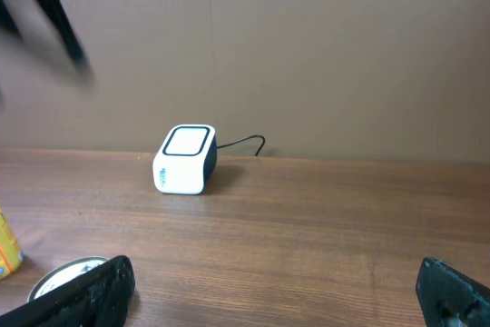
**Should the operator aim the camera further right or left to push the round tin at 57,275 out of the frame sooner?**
right

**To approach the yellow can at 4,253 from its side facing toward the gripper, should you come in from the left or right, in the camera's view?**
right

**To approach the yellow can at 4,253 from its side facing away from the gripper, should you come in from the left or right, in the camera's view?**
left

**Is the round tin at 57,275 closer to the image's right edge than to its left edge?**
no

